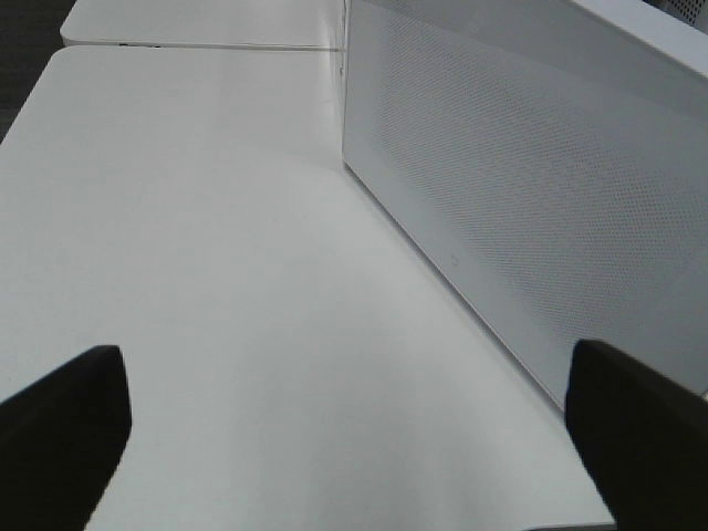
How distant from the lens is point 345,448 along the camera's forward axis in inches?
13.96

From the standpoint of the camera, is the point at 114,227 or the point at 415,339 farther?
the point at 114,227

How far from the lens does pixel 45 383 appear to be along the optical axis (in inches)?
3.82

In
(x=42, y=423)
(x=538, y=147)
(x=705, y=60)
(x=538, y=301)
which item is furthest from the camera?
(x=538, y=301)

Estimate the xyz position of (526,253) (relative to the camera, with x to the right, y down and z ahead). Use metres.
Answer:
(0.110, 0.008, 0.347)

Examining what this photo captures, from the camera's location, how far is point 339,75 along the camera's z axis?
64.3 cm

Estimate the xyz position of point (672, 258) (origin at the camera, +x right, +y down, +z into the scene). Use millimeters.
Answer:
(150, 8, 259)

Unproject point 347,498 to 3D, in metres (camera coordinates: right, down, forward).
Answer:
(-0.002, 0.156, 0.335)

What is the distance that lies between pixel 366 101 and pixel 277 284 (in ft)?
0.552

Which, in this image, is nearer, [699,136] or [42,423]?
[42,423]

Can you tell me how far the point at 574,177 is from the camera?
292 mm

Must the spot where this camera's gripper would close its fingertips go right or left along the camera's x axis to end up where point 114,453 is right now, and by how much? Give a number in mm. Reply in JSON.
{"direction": "left", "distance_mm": 48}

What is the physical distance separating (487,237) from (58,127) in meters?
0.449

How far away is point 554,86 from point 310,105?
0.360 metres

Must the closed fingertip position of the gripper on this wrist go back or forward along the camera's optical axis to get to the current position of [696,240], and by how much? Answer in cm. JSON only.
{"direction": "forward", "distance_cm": 12.4}

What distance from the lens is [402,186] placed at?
1.484 ft

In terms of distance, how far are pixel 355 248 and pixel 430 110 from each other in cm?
14.0

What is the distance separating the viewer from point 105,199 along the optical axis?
49.6 cm

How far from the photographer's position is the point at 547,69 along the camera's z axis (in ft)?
0.926

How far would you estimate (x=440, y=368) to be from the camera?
1.294 ft

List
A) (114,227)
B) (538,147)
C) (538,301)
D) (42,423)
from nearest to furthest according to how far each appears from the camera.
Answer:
1. (42,423)
2. (538,147)
3. (538,301)
4. (114,227)

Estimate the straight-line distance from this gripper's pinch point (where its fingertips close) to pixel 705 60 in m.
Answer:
0.205

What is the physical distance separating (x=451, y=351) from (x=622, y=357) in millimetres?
302

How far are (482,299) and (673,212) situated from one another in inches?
6.94

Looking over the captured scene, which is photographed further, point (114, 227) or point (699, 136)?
point (114, 227)

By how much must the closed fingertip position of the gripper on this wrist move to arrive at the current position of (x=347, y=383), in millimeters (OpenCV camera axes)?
(-3, 68, 264)

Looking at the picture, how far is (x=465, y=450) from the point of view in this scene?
1.170 feet
